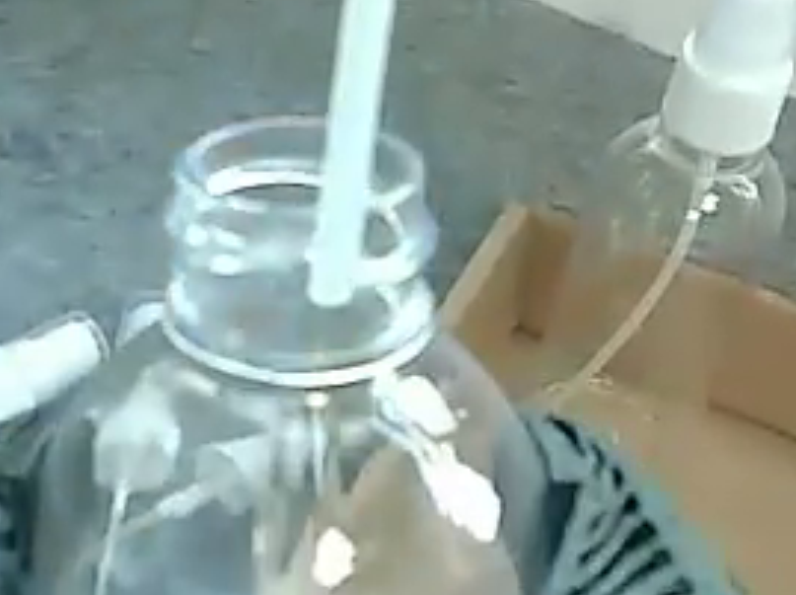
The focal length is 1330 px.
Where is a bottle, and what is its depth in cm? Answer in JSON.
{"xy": [288, 555], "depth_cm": 9.4}
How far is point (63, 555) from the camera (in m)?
0.102
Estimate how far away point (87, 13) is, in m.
0.470
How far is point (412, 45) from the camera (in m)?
0.480
